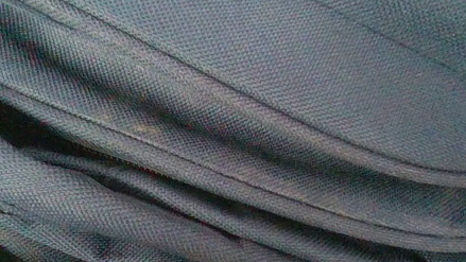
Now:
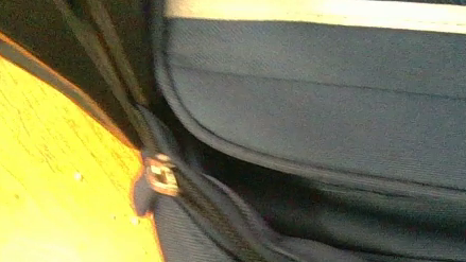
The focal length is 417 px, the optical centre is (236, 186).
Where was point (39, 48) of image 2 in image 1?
out of view
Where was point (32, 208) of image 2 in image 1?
out of view
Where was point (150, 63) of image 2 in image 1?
out of view
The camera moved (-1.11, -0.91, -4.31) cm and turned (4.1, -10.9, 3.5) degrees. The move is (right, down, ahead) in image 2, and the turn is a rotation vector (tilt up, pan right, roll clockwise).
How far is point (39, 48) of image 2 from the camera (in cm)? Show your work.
Match in image 1: out of view, so can't triangulate
Depth ~ 11.1 cm
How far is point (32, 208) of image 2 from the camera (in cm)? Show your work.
Match in image 1: out of view, so can't triangulate
Depth ~ 22.8 cm
